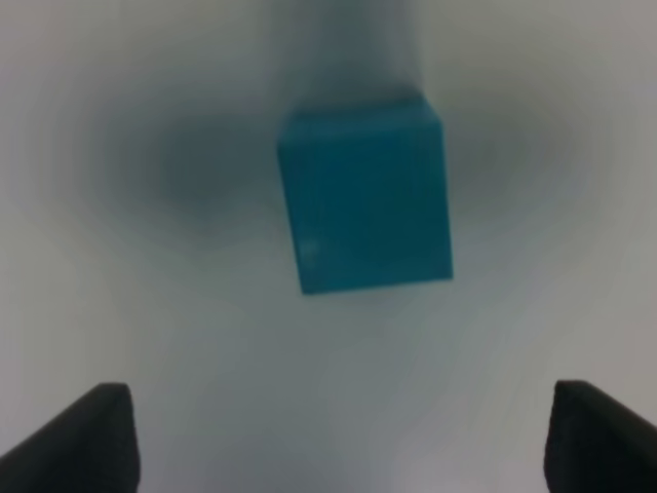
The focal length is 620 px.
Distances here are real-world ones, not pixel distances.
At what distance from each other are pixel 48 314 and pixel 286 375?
0.079 metres

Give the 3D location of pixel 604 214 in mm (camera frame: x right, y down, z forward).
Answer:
(79, -11, 185)

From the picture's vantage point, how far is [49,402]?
0.213 meters

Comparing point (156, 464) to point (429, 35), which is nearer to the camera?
point (429, 35)

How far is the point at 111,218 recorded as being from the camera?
0.626 feet

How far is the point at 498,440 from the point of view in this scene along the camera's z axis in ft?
0.700

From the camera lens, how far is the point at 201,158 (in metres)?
0.186

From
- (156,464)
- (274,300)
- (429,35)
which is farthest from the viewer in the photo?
(156,464)

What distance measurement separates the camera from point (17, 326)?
8.03 inches

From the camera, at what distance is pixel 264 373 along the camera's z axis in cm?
20.6

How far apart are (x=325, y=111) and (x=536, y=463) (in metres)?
0.141

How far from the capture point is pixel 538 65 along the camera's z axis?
0.171 m

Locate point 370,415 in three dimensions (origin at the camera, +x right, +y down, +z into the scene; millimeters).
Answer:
(12, 56, 211)

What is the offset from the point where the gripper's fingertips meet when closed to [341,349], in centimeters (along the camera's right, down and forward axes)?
(-0.1, 0.2, 7.9)

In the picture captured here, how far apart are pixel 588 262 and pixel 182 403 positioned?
0.455ft

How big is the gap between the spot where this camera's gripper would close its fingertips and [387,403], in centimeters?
8.9

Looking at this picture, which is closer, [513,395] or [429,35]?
[429,35]

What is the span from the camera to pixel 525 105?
0.574 ft

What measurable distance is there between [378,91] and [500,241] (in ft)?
0.190

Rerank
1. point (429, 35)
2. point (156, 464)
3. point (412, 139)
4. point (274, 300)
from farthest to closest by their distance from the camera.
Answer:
point (156, 464) > point (274, 300) > point (429, 35) > point (412, 139)

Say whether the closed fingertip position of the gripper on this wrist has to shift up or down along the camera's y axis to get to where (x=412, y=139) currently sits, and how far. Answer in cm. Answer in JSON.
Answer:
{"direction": "up", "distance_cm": 5.7}

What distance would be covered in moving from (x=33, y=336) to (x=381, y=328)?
0.113m

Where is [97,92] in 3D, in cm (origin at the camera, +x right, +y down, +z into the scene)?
(-6.8, -4.5, 17.9)

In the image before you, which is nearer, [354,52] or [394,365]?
[354,52]

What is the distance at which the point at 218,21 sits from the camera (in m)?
0.172

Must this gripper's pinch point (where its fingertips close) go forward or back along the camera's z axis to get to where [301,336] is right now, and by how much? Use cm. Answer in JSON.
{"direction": "forward", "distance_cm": 7.7}

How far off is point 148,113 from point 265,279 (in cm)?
6.0
